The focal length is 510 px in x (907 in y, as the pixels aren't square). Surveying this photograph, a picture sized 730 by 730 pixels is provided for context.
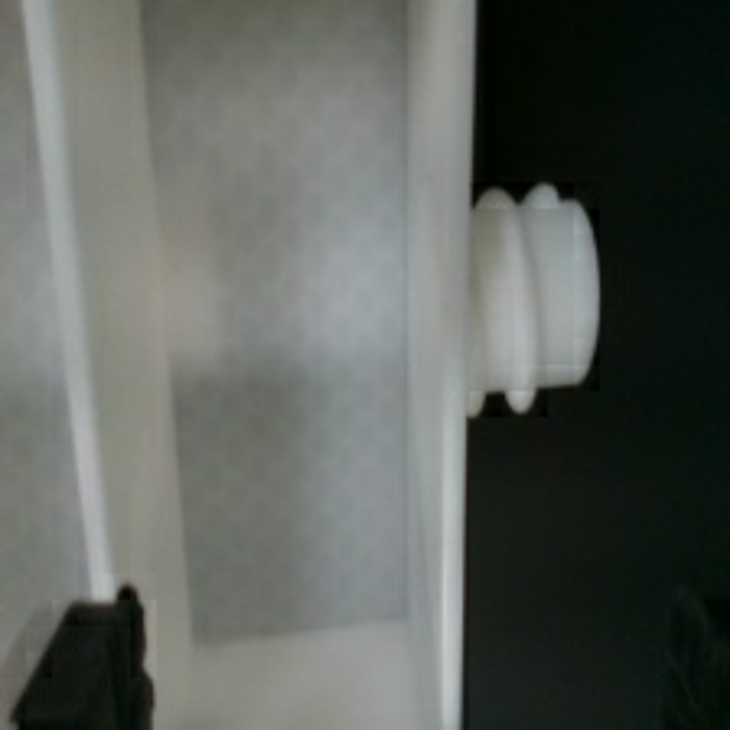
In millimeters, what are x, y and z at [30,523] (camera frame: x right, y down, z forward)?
(-85, 23, 130)

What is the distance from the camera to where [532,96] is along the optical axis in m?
0.123

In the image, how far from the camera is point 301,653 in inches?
5.53

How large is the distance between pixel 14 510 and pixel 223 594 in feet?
0.172

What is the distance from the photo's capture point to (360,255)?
0.126 metres

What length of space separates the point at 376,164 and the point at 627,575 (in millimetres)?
99

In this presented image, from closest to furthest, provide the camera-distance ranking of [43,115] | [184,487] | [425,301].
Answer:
1. [43,115]
2. [425,301]
3. [184,487]

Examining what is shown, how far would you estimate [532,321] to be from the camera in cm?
9.6

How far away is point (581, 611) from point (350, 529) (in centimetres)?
6.9

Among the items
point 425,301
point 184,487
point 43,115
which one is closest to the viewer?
point 43,115

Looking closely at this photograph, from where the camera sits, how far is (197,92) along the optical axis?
0.381 ft

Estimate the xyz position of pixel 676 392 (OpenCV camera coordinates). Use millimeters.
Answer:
(83, 5, 140)

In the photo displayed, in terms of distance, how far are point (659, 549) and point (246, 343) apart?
12.0 cm

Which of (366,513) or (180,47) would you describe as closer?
(180,47)

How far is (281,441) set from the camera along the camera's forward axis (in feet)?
0.435

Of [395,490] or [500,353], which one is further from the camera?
[395,490]

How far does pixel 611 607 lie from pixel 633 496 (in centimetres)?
2.0

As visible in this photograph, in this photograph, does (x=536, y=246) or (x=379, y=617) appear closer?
(x=536, y=246)

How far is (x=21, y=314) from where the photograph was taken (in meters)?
0.121

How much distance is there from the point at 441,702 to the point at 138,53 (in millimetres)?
99

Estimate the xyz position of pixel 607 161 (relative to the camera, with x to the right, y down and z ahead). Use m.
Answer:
(0.059, -0.027, 0.127)

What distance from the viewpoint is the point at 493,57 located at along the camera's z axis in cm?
12.1

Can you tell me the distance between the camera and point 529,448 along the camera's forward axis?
0.457 ft
